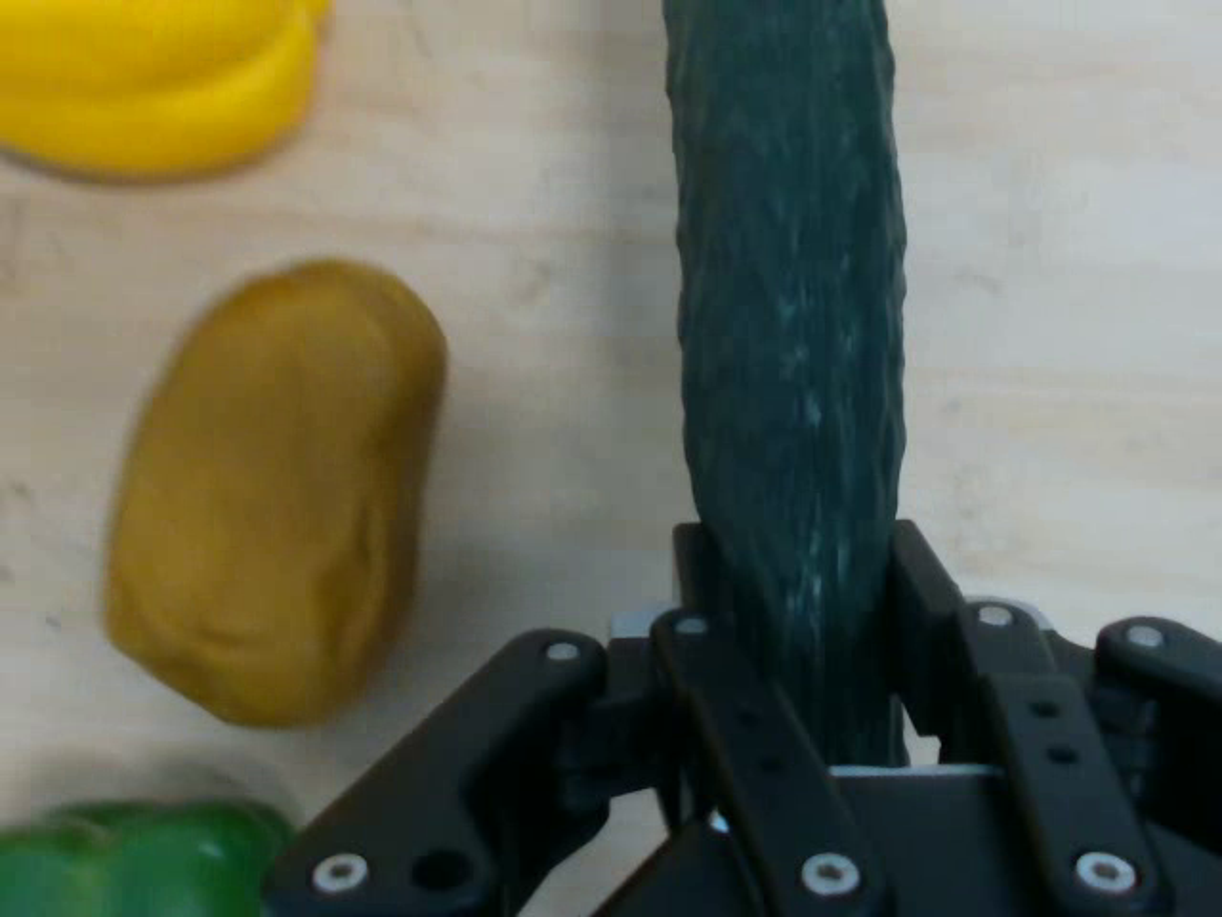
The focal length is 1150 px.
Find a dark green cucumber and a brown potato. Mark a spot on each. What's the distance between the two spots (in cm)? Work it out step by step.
Dark green cucumber: pixel (787, 383), depth ≈ 17.2 cm
Brown potato: pixel (268, 486), depth ≈ 21.8 cm
Difference in the image plane ≈ 9.2 cm
Depth difference = 21.8 − 17.2 = 4.6 cm
Total distance = √(difference in the image plane² + depth difference²) = √(9.2² + 4.6²) = 10.3 cm
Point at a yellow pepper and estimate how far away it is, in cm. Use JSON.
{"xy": [165, 77], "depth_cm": 23.6}
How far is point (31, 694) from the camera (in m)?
0.263
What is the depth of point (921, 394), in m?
0.267
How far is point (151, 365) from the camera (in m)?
0.275
